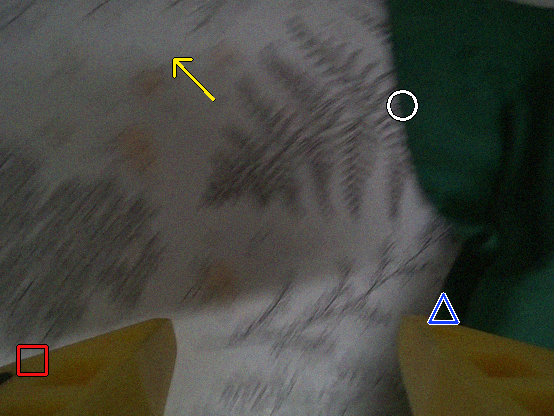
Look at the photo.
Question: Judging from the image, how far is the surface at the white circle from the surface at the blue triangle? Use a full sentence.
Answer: A string stretched from the surface at the white circle to the surface at the blue triangle would measure 9.1 cm.

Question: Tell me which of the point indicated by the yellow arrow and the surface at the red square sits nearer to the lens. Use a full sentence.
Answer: Out of the point indicated by the yellow arrow and the surface at the red square, closest to the camera is the surface at the red square.

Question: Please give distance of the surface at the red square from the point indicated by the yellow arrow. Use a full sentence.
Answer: The distance of the surface at the red square from the point indicated by the yellow arrow is about 11.1 cm.

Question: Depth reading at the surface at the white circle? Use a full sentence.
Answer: The image puts the surface at the white circle at a depth of 15.3 cm.

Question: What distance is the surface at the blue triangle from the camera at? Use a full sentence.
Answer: Seen from the camera, the surface at the blue triangle lies at a depth of 14.4 cm.

